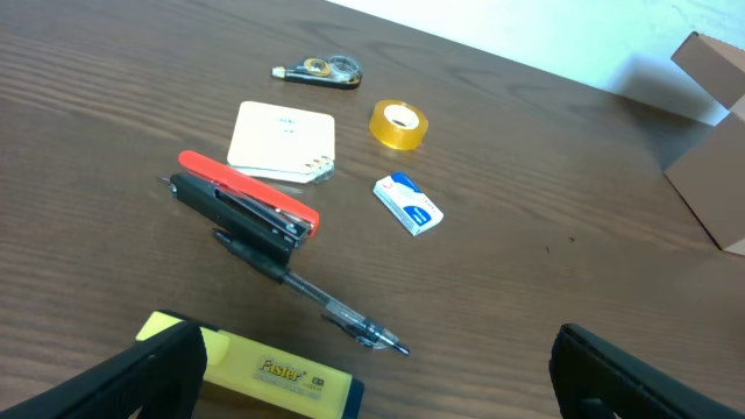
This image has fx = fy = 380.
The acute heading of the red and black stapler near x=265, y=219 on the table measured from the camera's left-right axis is 26 deg.
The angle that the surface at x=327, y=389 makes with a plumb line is 86 deg.
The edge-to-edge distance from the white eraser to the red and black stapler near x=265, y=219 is 2.5 inches.
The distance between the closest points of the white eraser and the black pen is 3.3 inches.
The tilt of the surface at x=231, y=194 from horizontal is 11 deg.
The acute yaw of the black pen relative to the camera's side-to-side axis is 28 deg.
